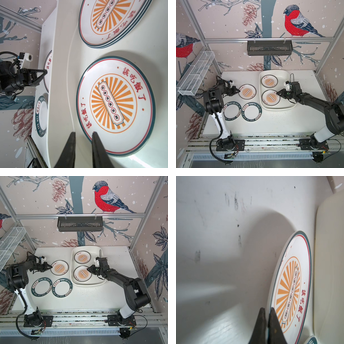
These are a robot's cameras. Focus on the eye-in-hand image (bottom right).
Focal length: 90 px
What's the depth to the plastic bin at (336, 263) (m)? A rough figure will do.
0.21
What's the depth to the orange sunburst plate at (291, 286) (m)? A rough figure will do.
0.16
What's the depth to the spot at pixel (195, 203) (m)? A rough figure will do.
0.07
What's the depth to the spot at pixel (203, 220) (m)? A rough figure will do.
0.08
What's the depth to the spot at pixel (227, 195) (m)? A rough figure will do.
0.09
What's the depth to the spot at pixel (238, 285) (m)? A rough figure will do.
0.10
